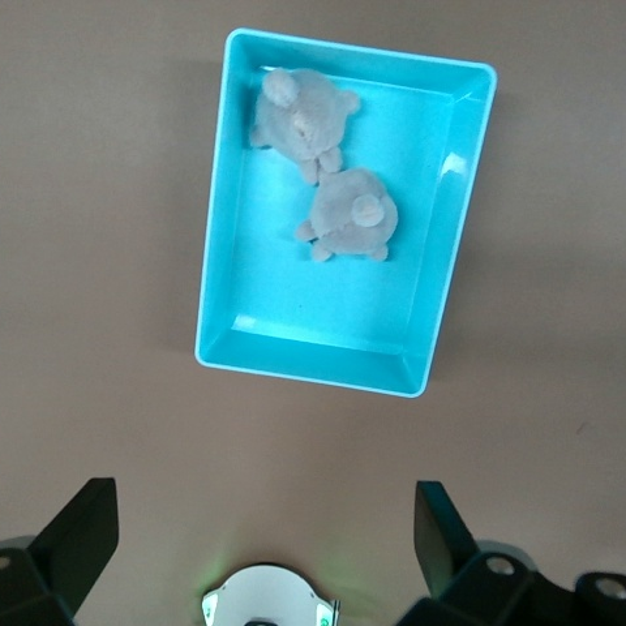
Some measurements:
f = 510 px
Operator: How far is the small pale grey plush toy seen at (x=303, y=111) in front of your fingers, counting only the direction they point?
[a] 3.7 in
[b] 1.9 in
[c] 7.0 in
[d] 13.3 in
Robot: [d]
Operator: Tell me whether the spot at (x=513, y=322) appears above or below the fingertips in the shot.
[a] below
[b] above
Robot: [b]
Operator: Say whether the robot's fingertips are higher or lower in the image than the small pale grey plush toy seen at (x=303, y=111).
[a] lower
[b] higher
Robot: [a]
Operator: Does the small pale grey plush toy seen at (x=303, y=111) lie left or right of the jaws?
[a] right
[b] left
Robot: [a]
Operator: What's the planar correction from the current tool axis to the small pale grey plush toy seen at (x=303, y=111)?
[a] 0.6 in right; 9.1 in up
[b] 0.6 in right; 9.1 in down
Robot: [a]
